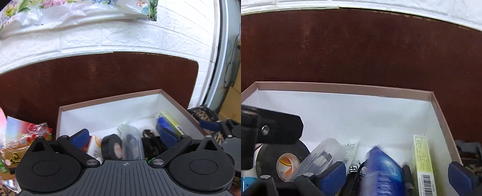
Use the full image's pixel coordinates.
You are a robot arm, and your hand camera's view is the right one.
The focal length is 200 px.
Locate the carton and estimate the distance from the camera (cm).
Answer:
[426,173], 20.2 cm

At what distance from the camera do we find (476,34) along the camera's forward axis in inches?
9.63

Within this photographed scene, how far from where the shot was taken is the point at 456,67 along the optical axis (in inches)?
10.56

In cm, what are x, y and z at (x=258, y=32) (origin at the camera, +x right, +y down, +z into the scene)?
(-17.8, -11.2, 28.9)

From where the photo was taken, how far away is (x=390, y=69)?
11.23 inches

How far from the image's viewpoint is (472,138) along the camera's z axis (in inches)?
12.11

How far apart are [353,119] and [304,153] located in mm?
105

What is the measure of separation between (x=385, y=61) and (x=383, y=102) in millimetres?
60

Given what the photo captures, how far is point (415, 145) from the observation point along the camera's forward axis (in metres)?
0.247

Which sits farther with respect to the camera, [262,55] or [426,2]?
[262,55]

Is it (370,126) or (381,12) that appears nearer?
(381,12)

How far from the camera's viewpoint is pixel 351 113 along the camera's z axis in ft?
1.013

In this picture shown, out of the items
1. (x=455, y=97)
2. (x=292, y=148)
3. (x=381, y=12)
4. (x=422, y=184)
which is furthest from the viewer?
(x=455, y=97)

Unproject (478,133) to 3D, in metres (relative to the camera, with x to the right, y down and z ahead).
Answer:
(0.206, 0.060, 0.302)

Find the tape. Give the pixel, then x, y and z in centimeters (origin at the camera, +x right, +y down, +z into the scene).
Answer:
(283, 158), at (-9.4, 6.8, 21.2)

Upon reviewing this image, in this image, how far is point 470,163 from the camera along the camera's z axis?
0.284m

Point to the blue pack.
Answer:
(382, 183)

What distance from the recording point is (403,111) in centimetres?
29.3

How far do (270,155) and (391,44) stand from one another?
21.4cm

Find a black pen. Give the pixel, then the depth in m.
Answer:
[409,183], 0.196 m

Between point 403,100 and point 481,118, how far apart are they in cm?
14.4
